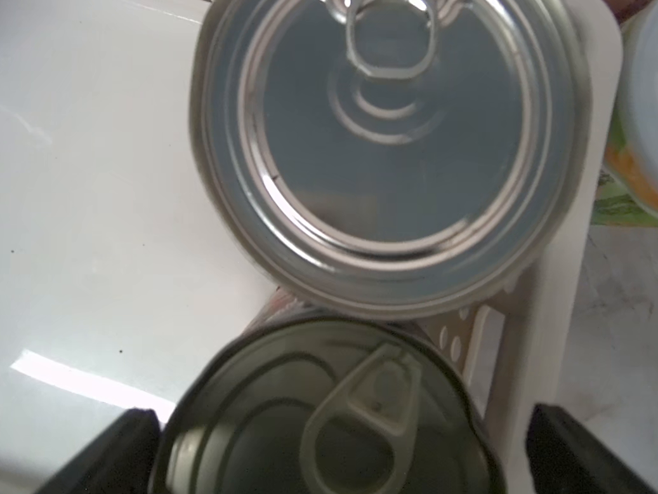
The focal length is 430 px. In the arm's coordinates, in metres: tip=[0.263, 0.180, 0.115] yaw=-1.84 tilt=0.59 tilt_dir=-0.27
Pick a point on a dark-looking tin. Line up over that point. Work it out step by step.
Dark-looking tin: at (326, 453)
Spot straight below the gripper: (350, 430)
Error right in the picture ≈ -0.005 m
Error up in the picture ≈ -0.001 m
Picture right, in the arm's axes = (cos(yaw), sin(yaw)) = (cos(-1.84), sin(-1.84)) = (-0.266, -0.964)
Picture up, in the arm's axes = (-sin(yaw), cos(yaw)) = (0.964, -0.266)
Move = error right × picture right + error up × picture up = -0.005 × (-0.266, -0.964) + (-0.001) × (0.964, -0.266) = (0.000, 0.005) m
New position = tip + move = (0.263, 0.180) + (0.000, 0.005) = (0.263, 0.185) m
Length of the move = √(0.000² + 0.005²) = 0.005 m
Already lined up (within 0.02 m)? 0.005 < 0.02, so yes
